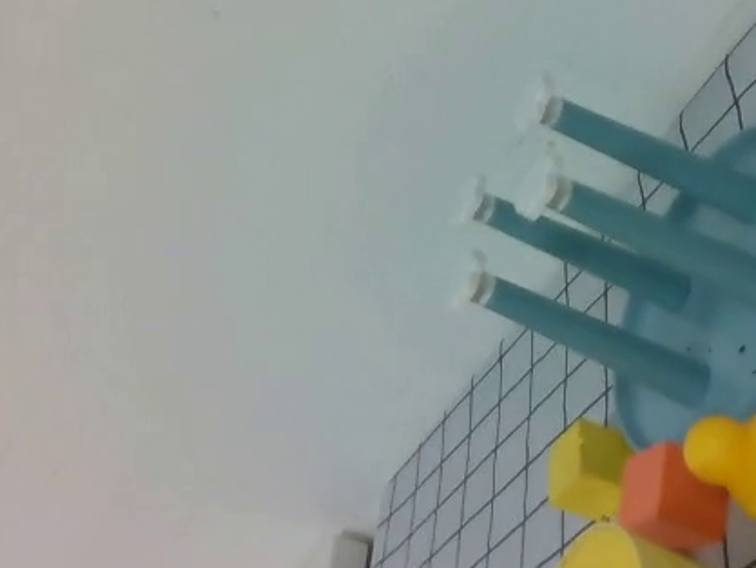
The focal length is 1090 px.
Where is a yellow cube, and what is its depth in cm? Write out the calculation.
Pixel: (591, 452)
Opposite edges: (575, 512), (598, 425)
Span in pixels = √((598 - 575)² + (512 - 425)²) = 90 px
True span ≈ 3.9 cm
Distance from the camera = focal length · true span / span in pixels = 1090 · 3.9 / 90 = 47.2 cm
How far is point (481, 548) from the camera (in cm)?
58.8
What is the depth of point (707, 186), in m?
0.460
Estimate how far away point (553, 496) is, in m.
0.478
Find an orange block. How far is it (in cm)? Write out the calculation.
Pixel: (668, 509)
Opposite edges: (623, 491), (727, 502)
Span in pixels = √((727 - 623)² + (502 - 491)²) = 105 px
True span ≈ 4.0 cm
Distance from the camera = focal length · true span / span in pixels = 1090 · 4.0 / 105 = 41.5 cm
